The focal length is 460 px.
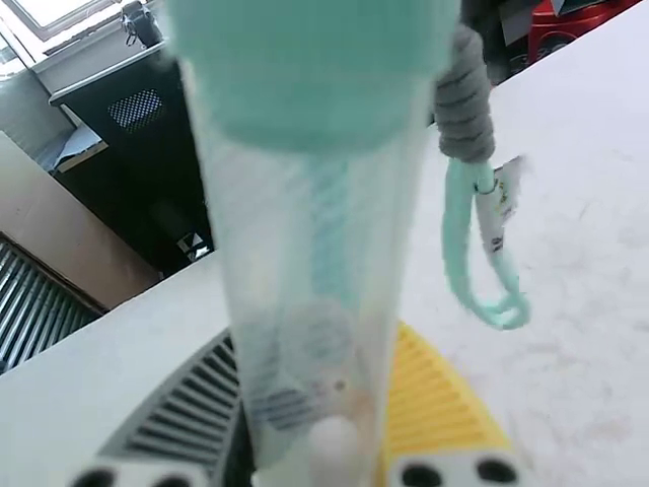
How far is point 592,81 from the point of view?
0.441m

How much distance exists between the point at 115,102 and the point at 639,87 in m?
0.482

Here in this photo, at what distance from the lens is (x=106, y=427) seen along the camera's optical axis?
1.208 feet

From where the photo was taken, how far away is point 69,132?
1681mm

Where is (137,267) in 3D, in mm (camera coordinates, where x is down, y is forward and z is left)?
(72, 1413, 576)

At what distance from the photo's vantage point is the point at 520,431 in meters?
0.216

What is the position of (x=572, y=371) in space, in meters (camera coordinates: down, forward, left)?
(0.063, 0.227, -0.122)

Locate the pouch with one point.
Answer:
(314, 254)

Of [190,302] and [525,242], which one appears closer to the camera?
[525,242]

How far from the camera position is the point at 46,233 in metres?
1.065

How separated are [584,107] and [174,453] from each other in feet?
1.478

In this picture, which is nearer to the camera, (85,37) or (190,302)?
(190,302)

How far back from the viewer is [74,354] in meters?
0.492

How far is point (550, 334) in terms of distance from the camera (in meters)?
0.247

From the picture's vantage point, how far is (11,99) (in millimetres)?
1407

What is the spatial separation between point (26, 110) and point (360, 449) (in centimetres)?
173.4

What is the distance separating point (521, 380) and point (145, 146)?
0.444 m

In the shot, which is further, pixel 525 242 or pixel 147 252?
pixel 147 252
